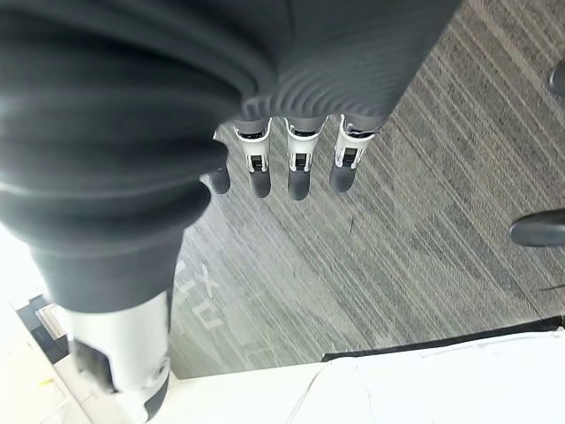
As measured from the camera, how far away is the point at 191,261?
1.46 meters

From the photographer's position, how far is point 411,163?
24.31 inches

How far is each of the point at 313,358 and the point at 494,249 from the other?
789 mm

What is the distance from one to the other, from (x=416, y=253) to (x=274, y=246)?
468 mm

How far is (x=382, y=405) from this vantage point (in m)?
0.69

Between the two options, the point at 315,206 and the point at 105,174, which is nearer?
the point at 105,174

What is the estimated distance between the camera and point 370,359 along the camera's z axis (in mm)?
886

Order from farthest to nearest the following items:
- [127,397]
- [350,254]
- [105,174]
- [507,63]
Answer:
[350,254], [507,63], [127,397], [105,174]

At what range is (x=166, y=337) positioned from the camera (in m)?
0.08

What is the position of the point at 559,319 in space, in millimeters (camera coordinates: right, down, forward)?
(600, 194, 566)

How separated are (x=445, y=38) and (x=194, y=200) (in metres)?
0.64

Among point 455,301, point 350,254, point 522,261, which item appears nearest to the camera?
point 522,261

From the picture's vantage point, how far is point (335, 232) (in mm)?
811

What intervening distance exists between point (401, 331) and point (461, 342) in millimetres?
152

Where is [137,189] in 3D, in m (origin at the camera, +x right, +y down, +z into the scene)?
(-0.026, -0.007, 0.054)

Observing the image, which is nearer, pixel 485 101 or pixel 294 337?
pixel 485 101

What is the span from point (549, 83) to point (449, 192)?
0.23m

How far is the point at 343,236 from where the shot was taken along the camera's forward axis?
2.632ft

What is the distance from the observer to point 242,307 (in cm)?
132.9

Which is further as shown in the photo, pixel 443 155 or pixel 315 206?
pixel 315 206

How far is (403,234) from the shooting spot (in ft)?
2.28

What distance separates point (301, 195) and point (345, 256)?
66.0 cm

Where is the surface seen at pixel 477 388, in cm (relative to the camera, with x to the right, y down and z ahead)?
(42.7, 33.4, 56.9)
